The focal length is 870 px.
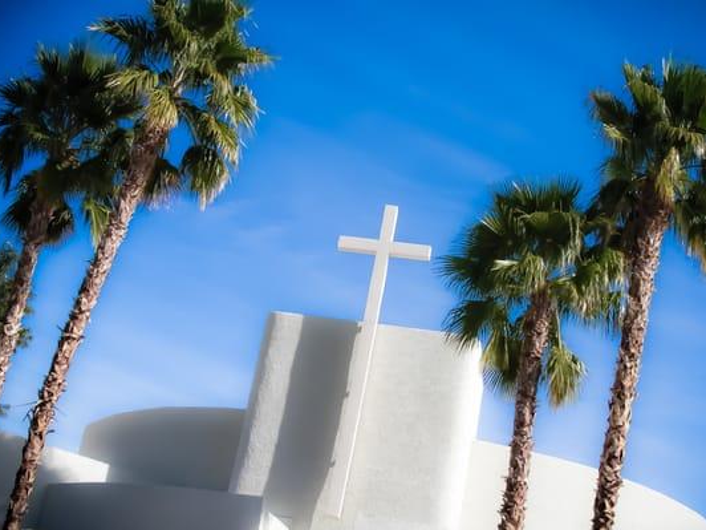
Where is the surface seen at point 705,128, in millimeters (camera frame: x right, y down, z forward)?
(5173, -2007, 12711)

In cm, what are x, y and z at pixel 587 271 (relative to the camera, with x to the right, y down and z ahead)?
(339, 10, 1256)

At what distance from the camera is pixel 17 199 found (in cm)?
1614

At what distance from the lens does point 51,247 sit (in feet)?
52.9

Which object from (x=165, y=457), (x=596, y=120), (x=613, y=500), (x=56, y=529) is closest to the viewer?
(x=613, y=500)

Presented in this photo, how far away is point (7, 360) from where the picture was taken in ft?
45.4

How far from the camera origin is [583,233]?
43.5 feet

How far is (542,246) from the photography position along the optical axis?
1329 centimetres

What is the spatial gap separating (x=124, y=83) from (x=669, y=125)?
27.1 feet

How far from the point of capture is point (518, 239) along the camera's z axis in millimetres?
13422

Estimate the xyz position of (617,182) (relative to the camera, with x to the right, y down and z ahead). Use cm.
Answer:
(415, -129, 1358)

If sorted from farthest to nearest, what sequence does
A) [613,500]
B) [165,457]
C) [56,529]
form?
[165,457]
[56,529]
[613,500]

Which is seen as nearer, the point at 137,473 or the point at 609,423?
the point at 609,423

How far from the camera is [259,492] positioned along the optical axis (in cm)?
1512

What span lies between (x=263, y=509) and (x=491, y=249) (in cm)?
539

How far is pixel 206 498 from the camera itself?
44.9 feet

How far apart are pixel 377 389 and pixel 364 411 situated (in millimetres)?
449

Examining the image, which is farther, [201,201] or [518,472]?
[201,201]

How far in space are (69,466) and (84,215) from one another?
18.9 ft

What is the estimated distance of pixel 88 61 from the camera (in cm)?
1521

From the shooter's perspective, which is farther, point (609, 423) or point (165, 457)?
point (165, 457)

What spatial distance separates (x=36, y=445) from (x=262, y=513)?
3463 millimetres

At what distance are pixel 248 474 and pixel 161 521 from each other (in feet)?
6.19
